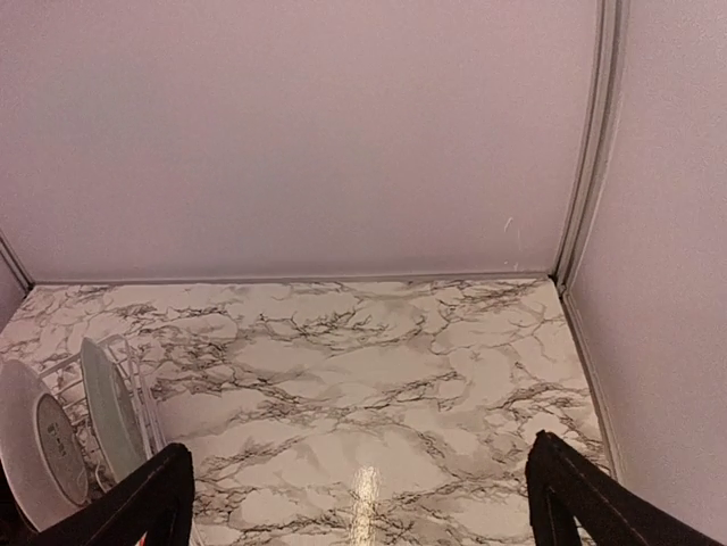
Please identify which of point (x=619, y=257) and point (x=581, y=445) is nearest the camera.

Point (x=581, y=445) is closest.

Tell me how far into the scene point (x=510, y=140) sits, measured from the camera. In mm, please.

Approximately 475 mm.

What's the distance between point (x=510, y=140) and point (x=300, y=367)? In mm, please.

I'd say 415 mm.

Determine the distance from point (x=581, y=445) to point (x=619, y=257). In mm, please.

I'd say 243 mm.

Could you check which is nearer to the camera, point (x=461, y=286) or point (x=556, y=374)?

Point (x=556, y=374) is nearer.

